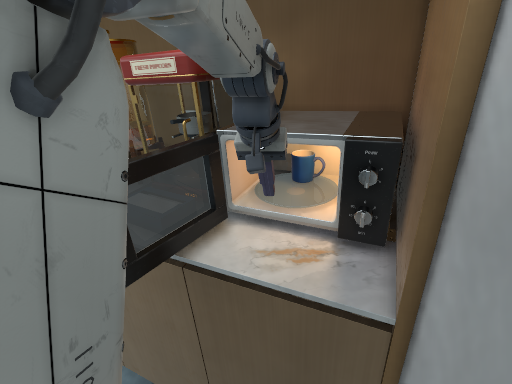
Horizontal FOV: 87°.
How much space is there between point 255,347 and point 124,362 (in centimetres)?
82.7

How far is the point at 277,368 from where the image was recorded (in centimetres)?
69.5

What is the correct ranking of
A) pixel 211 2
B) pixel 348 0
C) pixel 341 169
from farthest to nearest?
1. pixel 348 0
2. pixel 341 169
3. pixel 211 2

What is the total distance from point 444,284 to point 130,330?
3.464 ft

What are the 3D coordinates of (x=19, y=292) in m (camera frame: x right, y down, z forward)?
(-0.059, 0.025, 0.067)

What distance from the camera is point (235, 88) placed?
13.19 inches

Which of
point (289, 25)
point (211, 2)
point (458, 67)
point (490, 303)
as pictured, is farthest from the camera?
point (289, 25)

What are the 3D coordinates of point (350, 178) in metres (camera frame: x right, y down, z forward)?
(0.212, -0.030, 0.599)

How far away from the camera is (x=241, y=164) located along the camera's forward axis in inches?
33.02

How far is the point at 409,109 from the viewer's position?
0.83 metres

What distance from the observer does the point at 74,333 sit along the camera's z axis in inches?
3.24

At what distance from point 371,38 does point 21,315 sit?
971 millimetres

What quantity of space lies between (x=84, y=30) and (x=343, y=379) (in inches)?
29.37

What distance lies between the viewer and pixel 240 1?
226 millimetres

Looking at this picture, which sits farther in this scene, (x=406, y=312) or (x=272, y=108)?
(x=406, y=312)

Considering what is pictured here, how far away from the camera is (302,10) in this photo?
0.85 m

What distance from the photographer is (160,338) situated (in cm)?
92.2

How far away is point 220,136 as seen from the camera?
0.74m

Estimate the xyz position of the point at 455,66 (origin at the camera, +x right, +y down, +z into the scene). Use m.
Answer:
(0.224, -0.141, 0.300)

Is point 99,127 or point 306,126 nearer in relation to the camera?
point 99,127

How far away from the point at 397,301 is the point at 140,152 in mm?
1213

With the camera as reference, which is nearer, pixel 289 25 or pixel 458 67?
pixel 458 67

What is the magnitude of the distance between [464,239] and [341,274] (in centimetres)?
32.9
